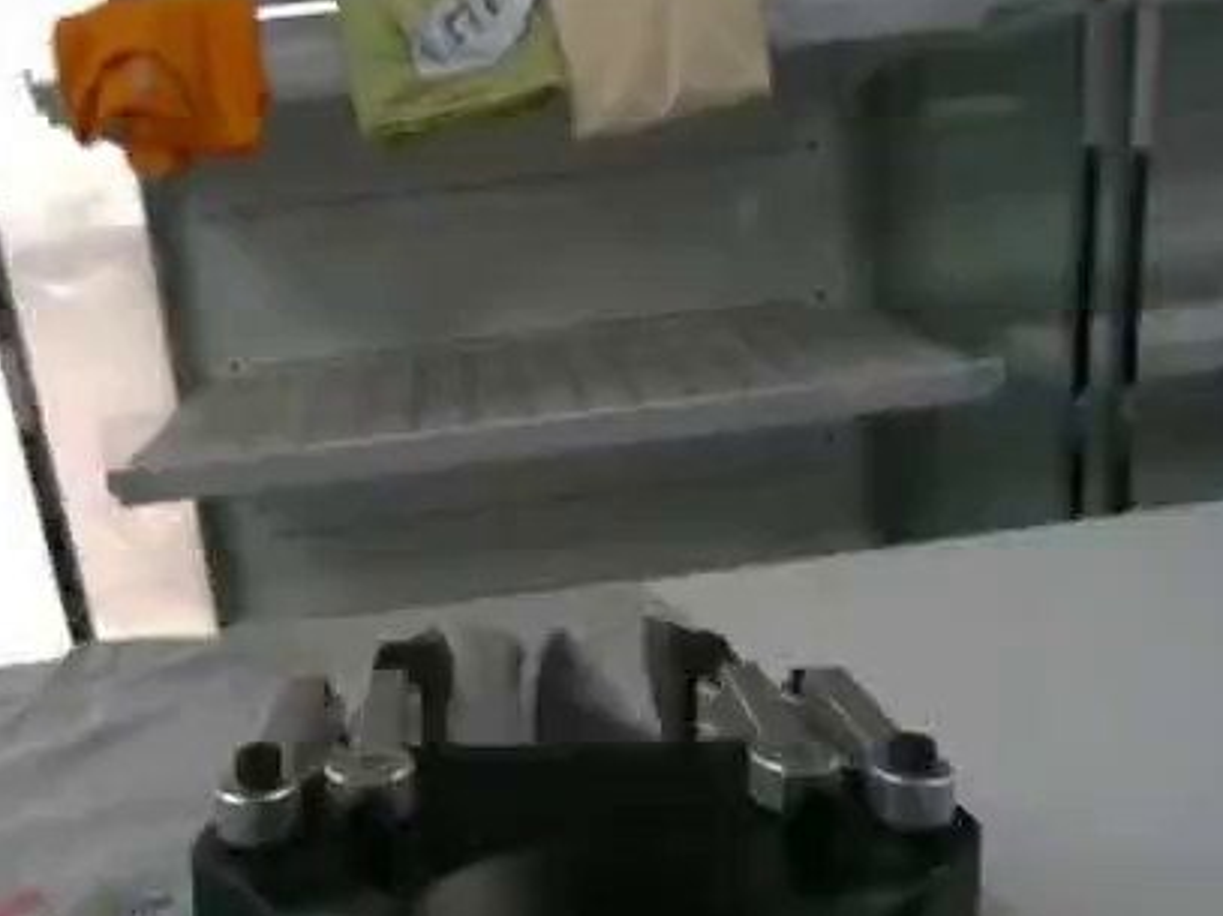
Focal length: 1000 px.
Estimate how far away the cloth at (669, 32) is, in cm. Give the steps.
Real size: about 18.6 cm
Edges: (562, 50), (760, 17)
Size in the image = sqrt((760 - 562)^2 + (50 - 17)^2) = 201 px
Distance = focal length * real size / size in the image = 1000 * 18.6 / 201 = 92.5 cm
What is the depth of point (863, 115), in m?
1.267
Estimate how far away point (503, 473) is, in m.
1.365
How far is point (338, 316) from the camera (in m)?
1.327
